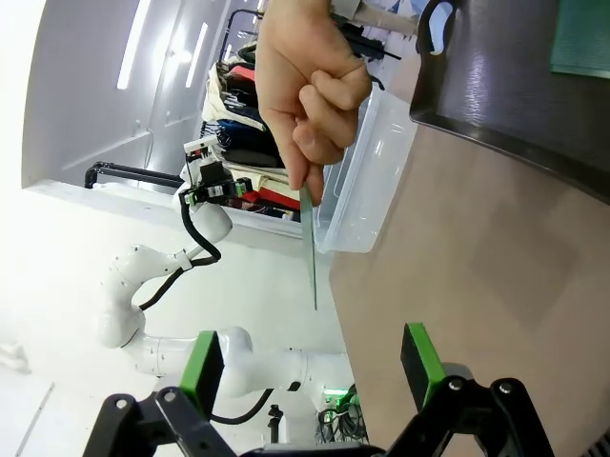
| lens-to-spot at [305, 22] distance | 21.9 centimeters |
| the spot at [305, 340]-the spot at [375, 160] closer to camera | The spot at [375, 160] |
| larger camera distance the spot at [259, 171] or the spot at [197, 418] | The spot at [259, 171] |
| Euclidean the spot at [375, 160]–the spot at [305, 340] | 173.3 centimeters |
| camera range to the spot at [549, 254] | 24.5 centimeters |
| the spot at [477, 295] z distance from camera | 33.5 centimeters |
